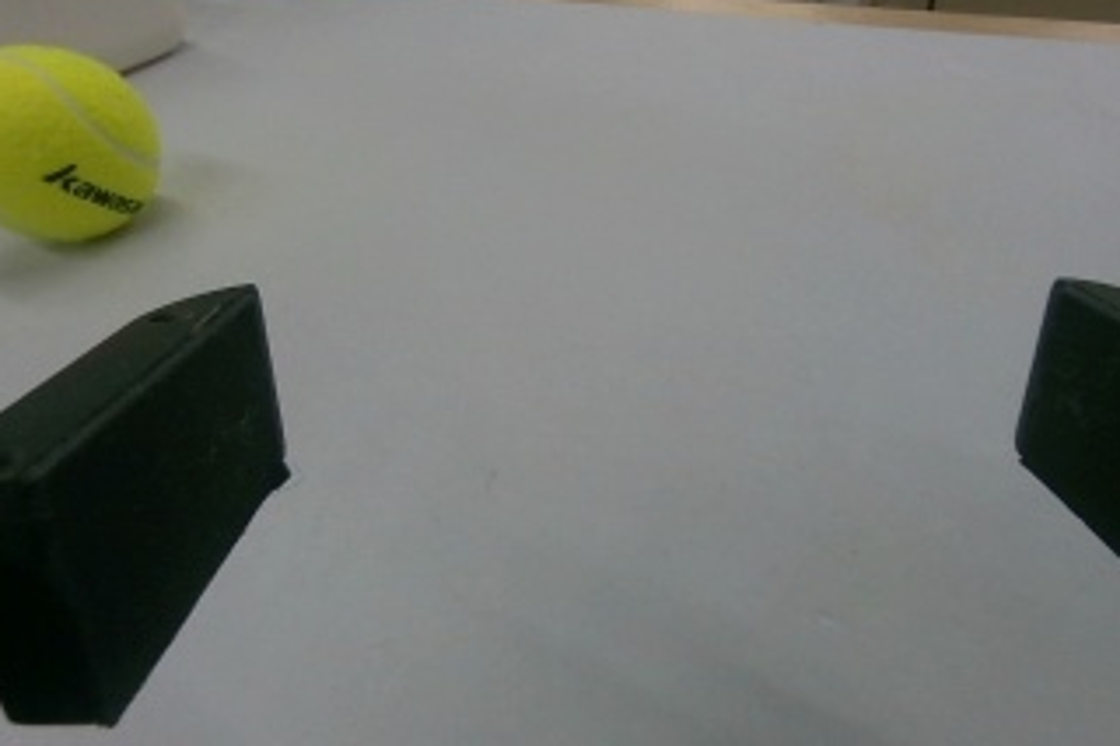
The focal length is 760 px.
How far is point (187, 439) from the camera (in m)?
0.072
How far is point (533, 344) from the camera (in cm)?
21.0
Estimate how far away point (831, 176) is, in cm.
26.9
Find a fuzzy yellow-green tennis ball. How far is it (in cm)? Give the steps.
Pixel: (47, 145)
Endpoints: (15, 230), (74, 54)
Apparent size = sqrt((74 - 15)^2 + (230 - 54)^2) = 186 px
Real size ≈ 6.2 cm
Depth = focal length * real size / apparent size = 760 * 6.2 / 186 = 25.3 cm
